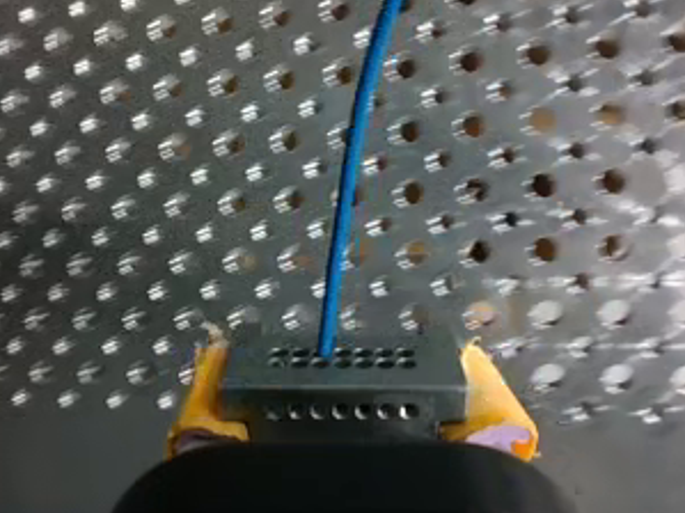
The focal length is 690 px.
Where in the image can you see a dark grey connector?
(347, 369)

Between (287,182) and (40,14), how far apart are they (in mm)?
108

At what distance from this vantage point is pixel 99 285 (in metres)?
0.25

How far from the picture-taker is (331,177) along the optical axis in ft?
0.74

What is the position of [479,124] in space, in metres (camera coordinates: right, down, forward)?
(0.043, -0.041, 0.216)

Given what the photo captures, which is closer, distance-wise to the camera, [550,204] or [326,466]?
[326,466]

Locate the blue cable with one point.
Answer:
[353, 177]

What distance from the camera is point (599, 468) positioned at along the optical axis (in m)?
0.21

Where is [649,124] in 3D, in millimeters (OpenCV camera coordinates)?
(90, -38, 205)

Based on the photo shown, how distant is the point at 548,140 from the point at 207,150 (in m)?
0.11

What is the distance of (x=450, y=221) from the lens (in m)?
0.22

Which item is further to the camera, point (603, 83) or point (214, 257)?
point (214, 257)

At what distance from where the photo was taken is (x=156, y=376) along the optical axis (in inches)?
9.61

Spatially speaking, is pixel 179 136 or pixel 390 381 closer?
pixel 390 381

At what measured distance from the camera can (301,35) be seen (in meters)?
0.23

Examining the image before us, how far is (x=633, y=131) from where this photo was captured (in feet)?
0.68

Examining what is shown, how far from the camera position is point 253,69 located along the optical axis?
0.754 ft

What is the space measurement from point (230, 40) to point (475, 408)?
0.16m

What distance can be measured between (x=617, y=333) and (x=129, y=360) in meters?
0.16
